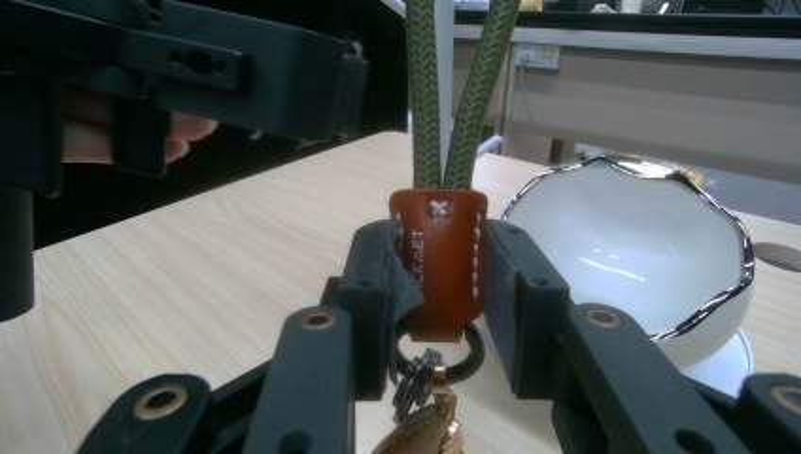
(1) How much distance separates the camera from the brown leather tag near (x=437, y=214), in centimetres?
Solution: It's roughly 7.8 cm from the lens.
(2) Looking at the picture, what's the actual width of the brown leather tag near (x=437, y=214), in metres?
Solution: It's about 0.016 m across.
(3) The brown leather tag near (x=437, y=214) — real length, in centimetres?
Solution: Best guess, 3.1 cm.
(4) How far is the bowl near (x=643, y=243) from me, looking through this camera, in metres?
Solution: I'd say 0.260 m.
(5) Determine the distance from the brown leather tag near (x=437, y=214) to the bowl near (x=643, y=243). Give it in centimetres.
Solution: Somewhere around 23.5 cm.
